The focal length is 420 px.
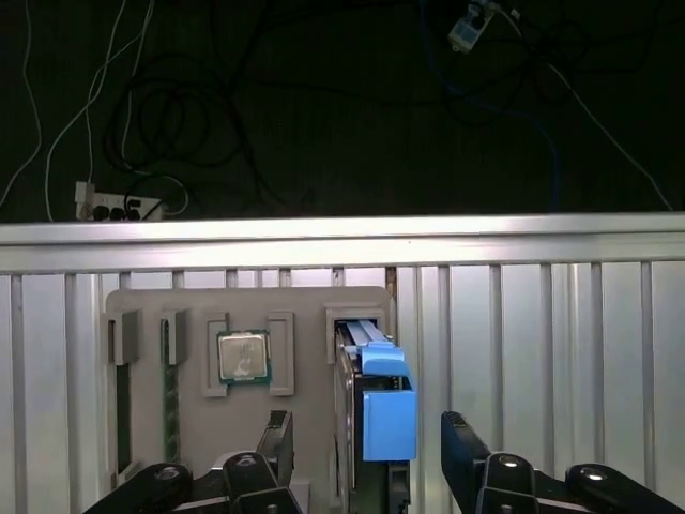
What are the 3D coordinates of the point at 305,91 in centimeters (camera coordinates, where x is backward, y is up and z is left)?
(-114.6, 46.5, 10.0)

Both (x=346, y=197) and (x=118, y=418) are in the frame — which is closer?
(x=118, y=418)

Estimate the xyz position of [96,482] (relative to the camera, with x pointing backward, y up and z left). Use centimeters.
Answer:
(-31.2, -16.4, 18.3)

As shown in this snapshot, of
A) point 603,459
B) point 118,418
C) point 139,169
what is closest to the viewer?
point 118,418

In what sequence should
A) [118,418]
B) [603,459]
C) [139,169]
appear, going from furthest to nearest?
[139,169] → [603,459] → [118,418]

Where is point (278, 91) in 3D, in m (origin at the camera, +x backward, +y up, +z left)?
(-1.145, 0.464, 0.173)

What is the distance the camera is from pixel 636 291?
12.79 inches

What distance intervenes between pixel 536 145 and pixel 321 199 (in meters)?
0.617

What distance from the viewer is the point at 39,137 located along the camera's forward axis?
1142 millimetres

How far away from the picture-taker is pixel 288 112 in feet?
3.760

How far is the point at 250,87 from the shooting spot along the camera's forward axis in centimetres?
114.4

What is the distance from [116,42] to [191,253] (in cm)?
114.3

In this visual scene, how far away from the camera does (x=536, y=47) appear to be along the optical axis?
1159 millimetres

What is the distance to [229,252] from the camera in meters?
0.316

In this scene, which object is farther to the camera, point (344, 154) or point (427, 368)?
point (344, 154)

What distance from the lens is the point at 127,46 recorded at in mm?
1146

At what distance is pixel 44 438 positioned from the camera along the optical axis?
1.019ft

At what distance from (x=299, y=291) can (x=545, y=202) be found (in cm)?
106.4

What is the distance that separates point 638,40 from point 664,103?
191 mm

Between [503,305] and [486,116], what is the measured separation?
3.237 ft

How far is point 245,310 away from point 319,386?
0.253ft

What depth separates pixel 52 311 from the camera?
31.1cm

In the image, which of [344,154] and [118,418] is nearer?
[118,418]
